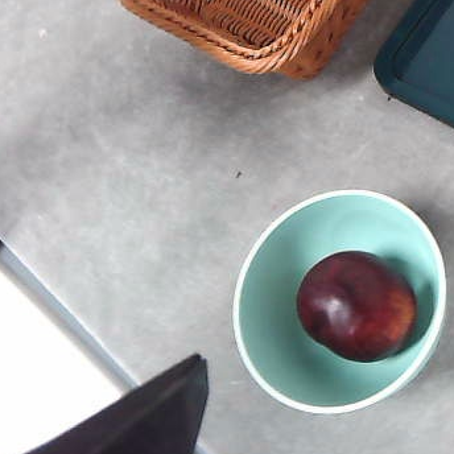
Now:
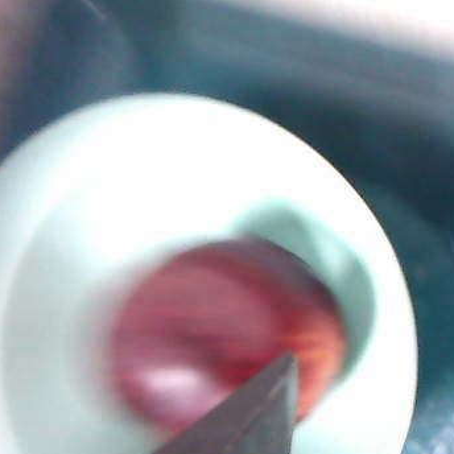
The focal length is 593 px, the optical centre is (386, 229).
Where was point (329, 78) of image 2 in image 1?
out of view
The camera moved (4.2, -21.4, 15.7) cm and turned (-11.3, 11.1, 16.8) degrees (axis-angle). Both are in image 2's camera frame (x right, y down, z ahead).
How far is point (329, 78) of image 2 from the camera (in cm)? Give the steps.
In image 1: out of view, so can't triangulate
Depth: about 19.7 cm
